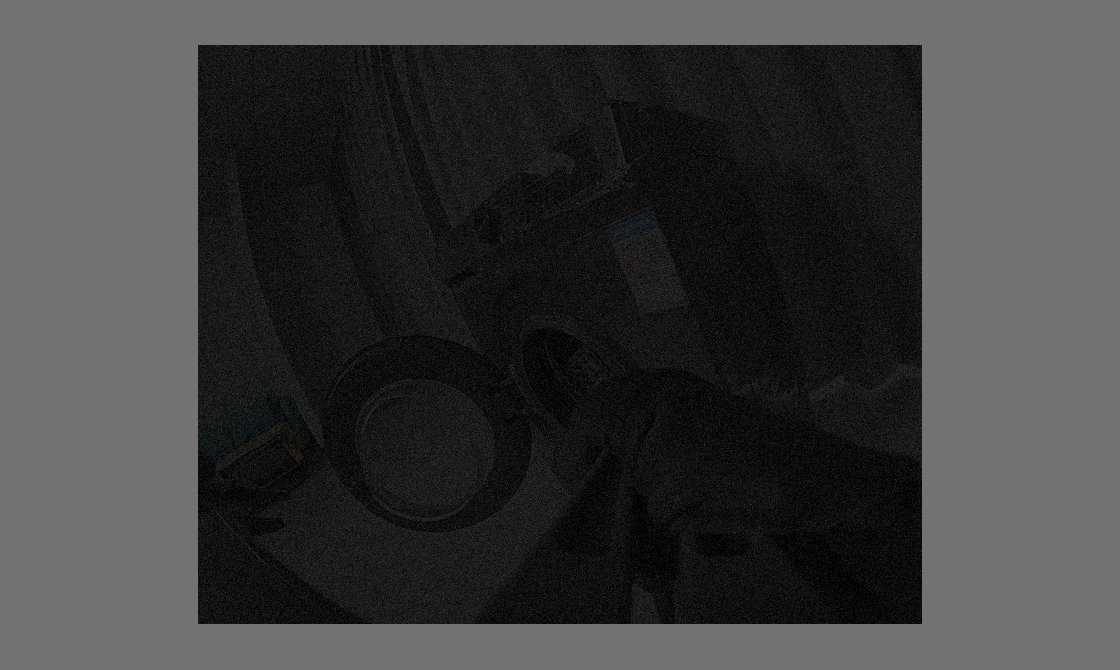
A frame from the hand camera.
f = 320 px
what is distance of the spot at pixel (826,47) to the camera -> 368 millimeters
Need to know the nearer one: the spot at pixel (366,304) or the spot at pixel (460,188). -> the spot at pixel (460,188)
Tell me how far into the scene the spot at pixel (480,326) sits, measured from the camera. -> 744 millimeters
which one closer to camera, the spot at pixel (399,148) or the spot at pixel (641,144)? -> the spot at pixel (641,144)
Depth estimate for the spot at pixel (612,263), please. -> 373 millimeters
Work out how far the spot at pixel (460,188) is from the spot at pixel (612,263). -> 1384 millimeters
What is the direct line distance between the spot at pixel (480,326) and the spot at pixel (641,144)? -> 559 millimeters
